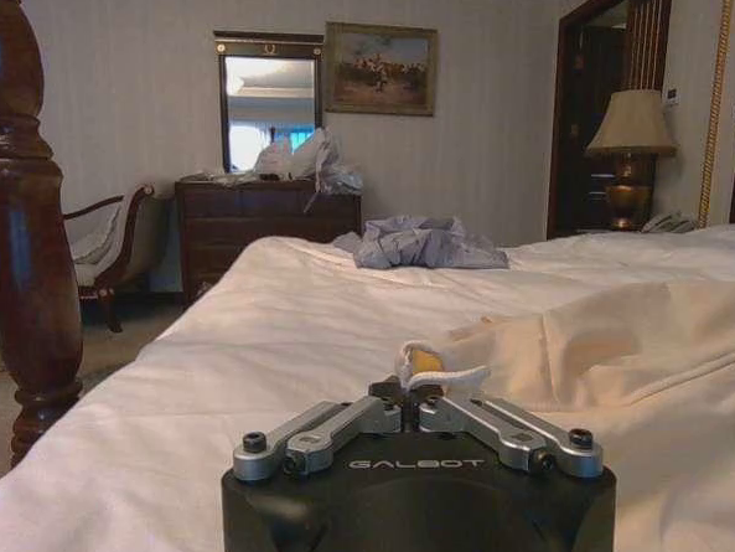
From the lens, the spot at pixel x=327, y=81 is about 337 cm away.
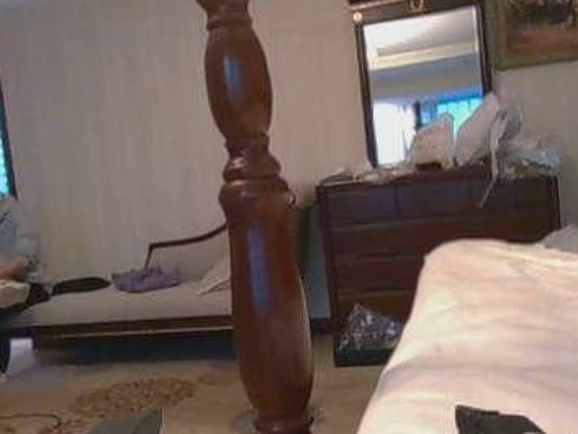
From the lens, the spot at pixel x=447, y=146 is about 323 cm away.
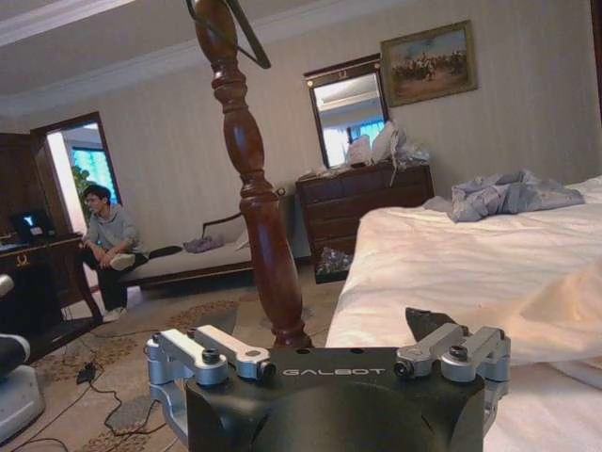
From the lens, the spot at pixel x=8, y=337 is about 162 cm away.
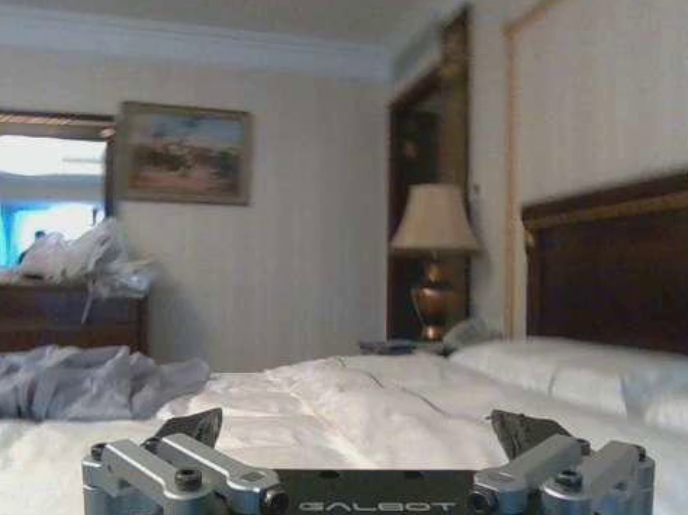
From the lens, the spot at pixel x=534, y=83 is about 225 cm away.
